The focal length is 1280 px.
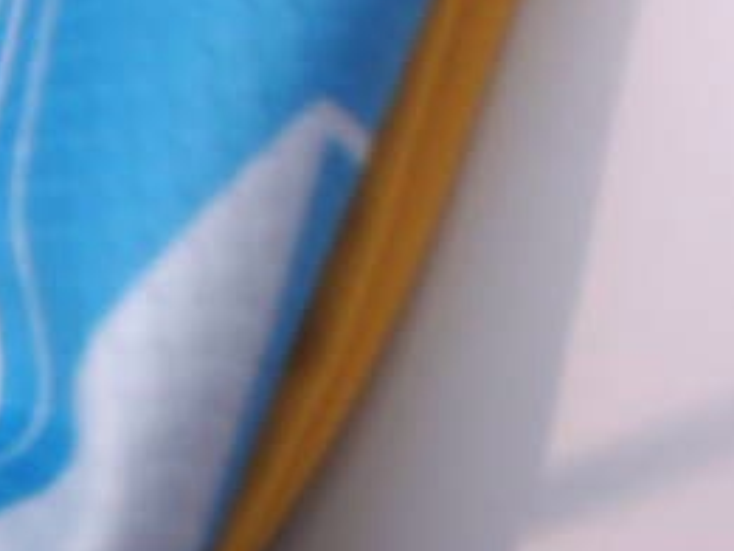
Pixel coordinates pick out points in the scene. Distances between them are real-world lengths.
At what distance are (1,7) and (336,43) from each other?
1.47 inches

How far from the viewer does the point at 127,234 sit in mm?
97

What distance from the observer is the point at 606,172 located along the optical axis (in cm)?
9.5

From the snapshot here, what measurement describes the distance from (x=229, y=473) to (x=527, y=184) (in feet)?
0.103

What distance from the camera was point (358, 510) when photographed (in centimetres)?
10.3

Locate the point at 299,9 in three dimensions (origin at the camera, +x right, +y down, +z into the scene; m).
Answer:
(-0.005, -0.020, 0.095)

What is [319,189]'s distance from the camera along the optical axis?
0.098 meters

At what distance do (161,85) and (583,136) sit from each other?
3.2cm

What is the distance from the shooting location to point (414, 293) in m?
0.102

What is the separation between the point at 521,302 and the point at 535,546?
18 millimetres

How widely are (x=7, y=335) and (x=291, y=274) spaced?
0.087 ft

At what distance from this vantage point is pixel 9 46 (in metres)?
0.109

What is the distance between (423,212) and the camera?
0.101 meters

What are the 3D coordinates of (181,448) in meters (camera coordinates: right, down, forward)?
(-0.014, 0.013, 0.095)

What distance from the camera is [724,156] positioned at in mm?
91

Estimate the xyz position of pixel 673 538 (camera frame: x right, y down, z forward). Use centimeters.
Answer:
(2.1, 1.8, 9.4)

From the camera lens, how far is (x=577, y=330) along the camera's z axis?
9.6 centimetres

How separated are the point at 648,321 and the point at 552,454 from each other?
1.2cm
